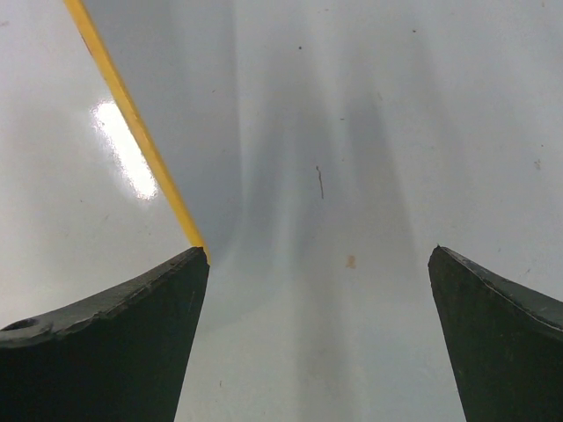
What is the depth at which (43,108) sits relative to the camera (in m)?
0.171

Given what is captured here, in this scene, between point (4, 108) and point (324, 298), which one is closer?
point (4, 108)

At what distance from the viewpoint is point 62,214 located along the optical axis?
0.609 feet

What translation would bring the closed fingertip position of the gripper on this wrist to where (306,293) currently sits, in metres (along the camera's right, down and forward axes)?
(0.000, 0.030, 0.069)

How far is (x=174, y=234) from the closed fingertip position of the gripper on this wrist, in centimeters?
8.1

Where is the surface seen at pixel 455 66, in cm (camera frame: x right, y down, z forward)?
(13.2, -11.0, 27.5)

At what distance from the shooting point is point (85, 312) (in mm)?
88

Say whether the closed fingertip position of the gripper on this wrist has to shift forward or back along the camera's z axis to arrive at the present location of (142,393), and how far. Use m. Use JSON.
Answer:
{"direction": "back", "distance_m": 0.049}

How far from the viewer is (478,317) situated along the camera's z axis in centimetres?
9.7

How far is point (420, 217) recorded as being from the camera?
22.5 cm

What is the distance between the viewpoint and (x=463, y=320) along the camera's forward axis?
108mm

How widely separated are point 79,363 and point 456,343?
0.102 m

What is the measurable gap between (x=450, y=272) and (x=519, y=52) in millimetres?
243

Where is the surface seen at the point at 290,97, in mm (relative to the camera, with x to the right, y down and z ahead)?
(8, -87, 291)

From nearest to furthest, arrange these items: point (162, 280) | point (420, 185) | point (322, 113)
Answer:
point (162, 280) → point (420, 185) → point (322, 113)

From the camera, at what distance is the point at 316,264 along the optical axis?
22.5 cm

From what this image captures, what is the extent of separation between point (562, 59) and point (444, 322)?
10.00 inches

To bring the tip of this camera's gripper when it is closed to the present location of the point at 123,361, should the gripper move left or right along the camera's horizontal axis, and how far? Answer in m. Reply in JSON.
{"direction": "left", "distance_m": 0.051}

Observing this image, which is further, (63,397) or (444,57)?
(444,57)

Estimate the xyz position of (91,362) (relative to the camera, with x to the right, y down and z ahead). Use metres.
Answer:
(-0.037, 0.030, 0.078)

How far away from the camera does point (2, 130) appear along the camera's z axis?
0.173m

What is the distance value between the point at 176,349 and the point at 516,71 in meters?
0.290

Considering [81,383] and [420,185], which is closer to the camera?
[81,383]

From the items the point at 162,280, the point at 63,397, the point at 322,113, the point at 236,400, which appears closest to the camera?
the point at 63,397

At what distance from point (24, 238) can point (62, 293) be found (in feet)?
0.104

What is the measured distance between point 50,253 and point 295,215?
130 mm

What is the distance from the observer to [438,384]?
182 millimetres
